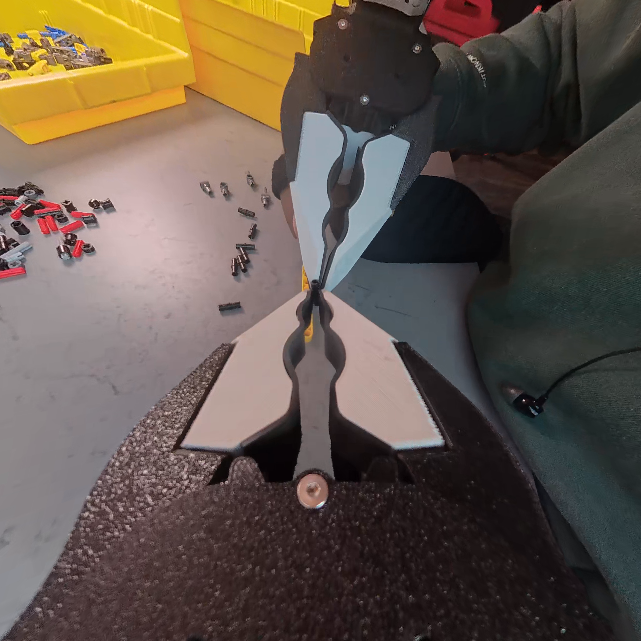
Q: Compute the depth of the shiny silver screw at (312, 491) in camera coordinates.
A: 5.2 cm
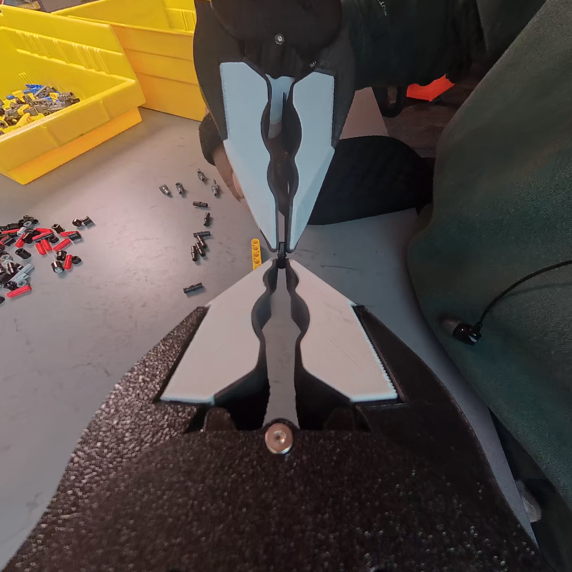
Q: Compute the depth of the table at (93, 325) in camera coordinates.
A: 19.5 cm
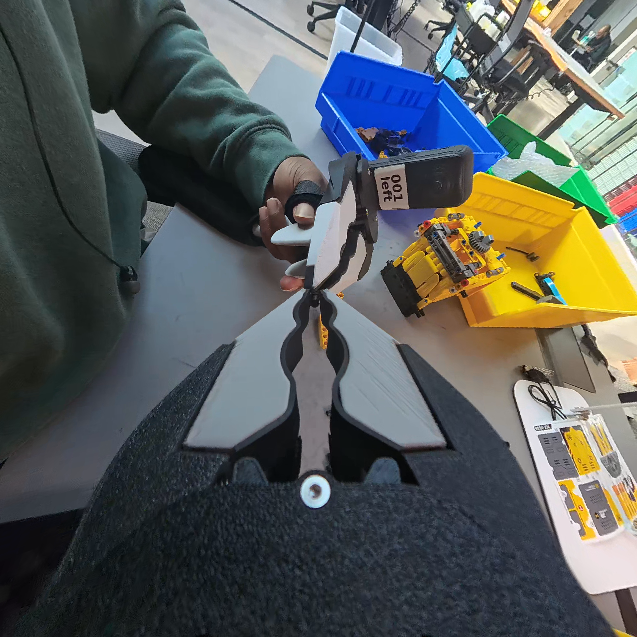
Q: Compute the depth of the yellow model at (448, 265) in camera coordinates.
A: 29.6 cm
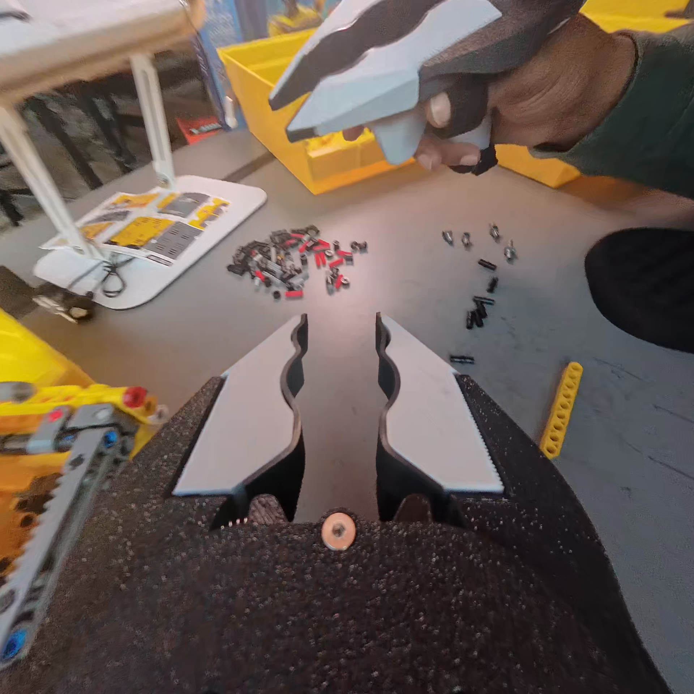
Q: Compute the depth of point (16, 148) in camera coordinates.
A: 21.1 cm
